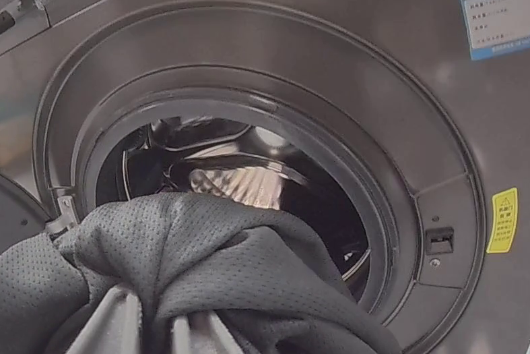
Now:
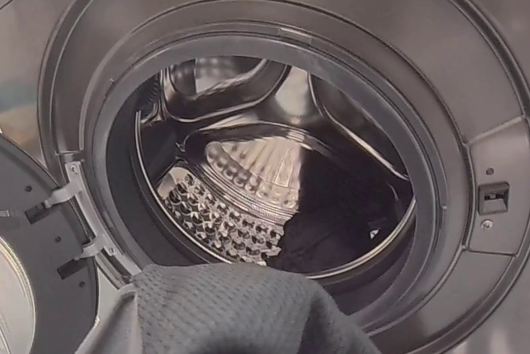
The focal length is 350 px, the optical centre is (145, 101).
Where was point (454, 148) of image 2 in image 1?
[402, 198]
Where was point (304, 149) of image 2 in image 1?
[281, 178]
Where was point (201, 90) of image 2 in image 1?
[185, 123]
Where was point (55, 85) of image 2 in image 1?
[49, 128]
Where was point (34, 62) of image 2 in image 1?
[29, 106]
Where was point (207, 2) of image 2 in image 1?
[186, 68]
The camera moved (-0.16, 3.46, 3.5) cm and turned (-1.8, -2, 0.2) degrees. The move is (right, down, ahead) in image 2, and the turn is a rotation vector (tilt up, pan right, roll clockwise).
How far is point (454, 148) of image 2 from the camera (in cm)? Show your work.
Same point in image 1: (402, 198)
Lens distortion: too large to triangulate
Estimated depth ≈ 17.9 cm
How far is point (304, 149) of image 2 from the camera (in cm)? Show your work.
Same point in image 1: (281, 178)
Lens distortion: too large to triangulate
Estimated depth ≈ 53.3 cm
